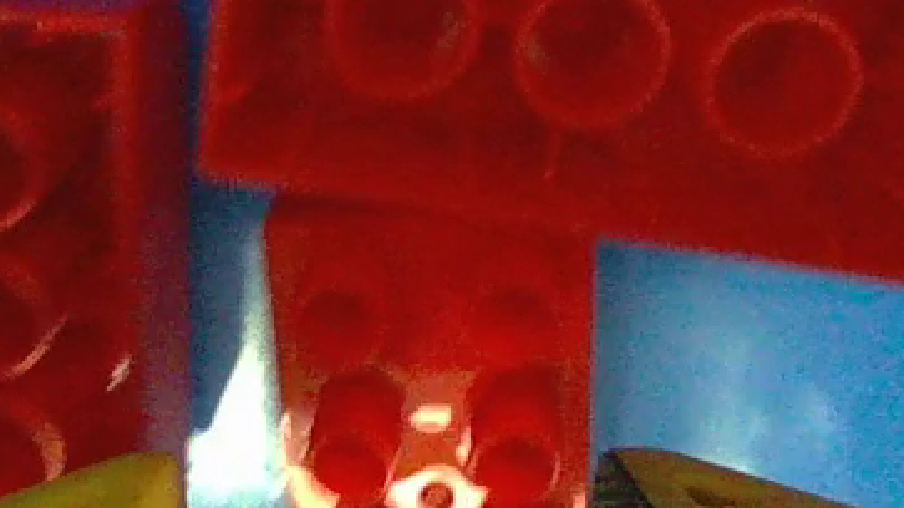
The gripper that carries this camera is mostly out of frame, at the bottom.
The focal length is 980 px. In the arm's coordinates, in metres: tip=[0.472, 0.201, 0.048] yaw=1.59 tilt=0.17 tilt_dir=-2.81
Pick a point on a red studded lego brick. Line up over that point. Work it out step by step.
Red studded lego brick: at (432, 469)
Spot straight below the gripper: (391, 481)
Offset right in the image ≈ 0.004 m
Offset up in the image ≈ 0.000 m
Image right, in the arm's axes = (cos(yaw), sin(yaw)) = (cos(1.59), sin(1.59)) = (-0.019, 1.000)
Image up, in the arm's axes = (-sin(yaw), cos(yaw)) = (-1.000, -0.019)
Move = offset right × image right + offset up × image up = 0.004 × (-0.019, 1.000) + 0.000 × (-1.000, -0.019) = (0.000, 0.004) m
Goal = tip + move = (0.472, 0.201) + (0.000, 0.004) = (0.472, 0.205) m
Distance to move = √(0.000² + 0.004²) = 0.004 m
Already lined up (within 0.02 m)? 0.004 < 0.02, so yes
